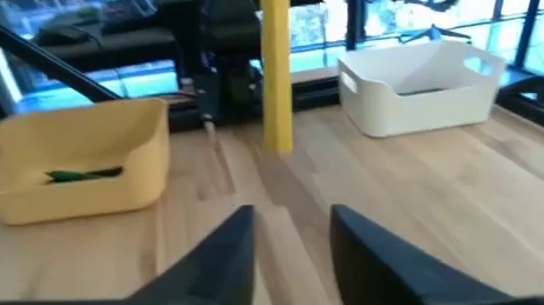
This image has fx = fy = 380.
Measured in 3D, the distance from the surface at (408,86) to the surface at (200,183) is 0.369 metres.
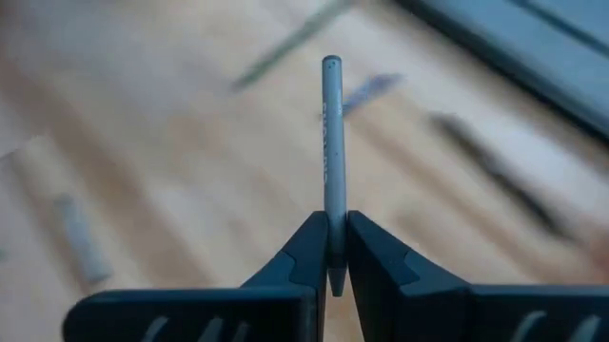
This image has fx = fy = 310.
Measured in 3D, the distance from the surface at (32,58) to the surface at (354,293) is 0.422 metres.
